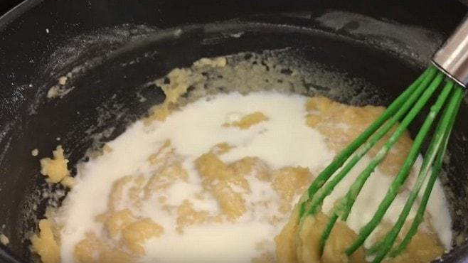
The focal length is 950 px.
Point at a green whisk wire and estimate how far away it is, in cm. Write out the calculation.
Pixel: (378, 158)
Edges: (320, 245), (441, 73)
Apparent span = sqrt((441 - 320)^2 + (245 - 73)^2) = 210 px
True span: about 10.5 cm
Distance from the camera = focal length * true span / apparent span = 950 * 10.5 / 210 = 47.5 cm
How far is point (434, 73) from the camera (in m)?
0.467
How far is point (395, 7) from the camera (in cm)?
56.6
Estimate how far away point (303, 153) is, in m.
0.607
